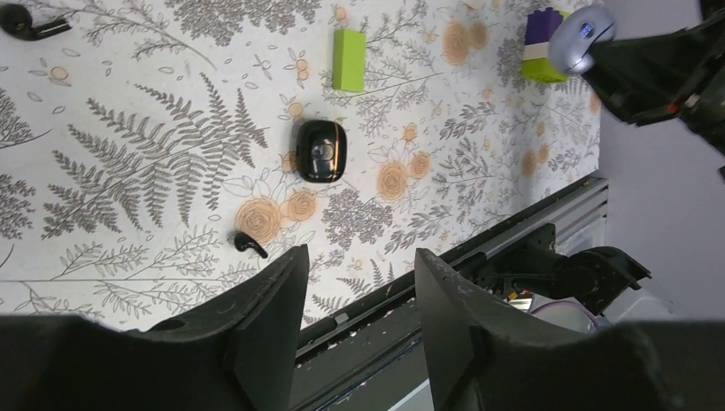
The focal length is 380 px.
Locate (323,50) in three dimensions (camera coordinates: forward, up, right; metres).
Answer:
(0.326, 0.132, -0.033)

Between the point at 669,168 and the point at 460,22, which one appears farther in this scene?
the point at 669,168

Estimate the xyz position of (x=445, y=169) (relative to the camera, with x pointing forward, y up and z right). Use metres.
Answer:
(0.441, 0.041, 0.097)

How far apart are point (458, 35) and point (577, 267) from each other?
12.07 inches

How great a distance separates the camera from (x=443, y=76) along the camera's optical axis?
1.367 ft

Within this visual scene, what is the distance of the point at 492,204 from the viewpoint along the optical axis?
0.508 m

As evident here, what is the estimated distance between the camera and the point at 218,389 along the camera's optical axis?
0.196ft

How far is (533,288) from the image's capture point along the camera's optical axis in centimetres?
51.4

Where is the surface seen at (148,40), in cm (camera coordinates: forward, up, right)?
(25.0, 10.9, -14.1)

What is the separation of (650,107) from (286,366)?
38.9 cm

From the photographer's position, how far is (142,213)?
0.263m

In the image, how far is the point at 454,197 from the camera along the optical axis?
0.459 m

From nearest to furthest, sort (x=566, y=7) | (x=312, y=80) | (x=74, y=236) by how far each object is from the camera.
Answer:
(x=74, y=236)
(x=312, y=80)
(x=566, y=7)

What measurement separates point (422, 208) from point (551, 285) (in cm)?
21.1

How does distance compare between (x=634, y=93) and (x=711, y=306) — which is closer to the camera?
(x=634, y=93)

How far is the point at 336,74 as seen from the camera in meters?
0.331

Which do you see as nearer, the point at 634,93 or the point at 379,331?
the point at 634,93

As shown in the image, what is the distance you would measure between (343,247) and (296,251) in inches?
9.29

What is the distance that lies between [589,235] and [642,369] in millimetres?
778

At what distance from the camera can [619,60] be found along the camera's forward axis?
0.328m

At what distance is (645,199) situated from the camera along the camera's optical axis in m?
0.675

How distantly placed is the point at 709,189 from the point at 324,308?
2.132 ft

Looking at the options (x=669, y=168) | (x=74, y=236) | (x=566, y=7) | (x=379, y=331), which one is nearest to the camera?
(x=74, y=236)
